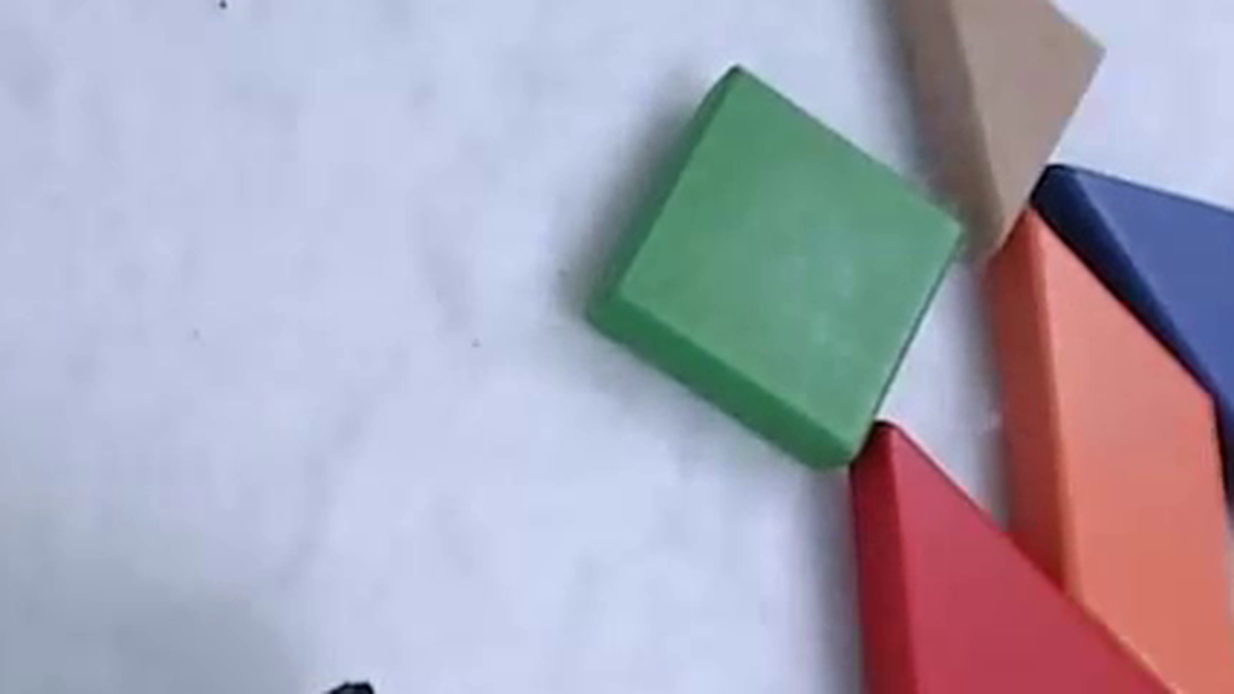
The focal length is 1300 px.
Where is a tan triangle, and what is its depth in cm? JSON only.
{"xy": [978, 47], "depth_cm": 16.2}
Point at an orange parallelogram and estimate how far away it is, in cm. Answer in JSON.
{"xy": [1119, 493], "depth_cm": 16.2}
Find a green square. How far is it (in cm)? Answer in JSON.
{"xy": [778, 264], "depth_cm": 14.8}
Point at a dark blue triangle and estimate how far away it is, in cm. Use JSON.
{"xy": [1223, 313], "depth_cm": 17.1}
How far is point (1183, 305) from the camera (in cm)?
16.8
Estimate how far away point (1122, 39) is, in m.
0.17
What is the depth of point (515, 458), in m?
0.15
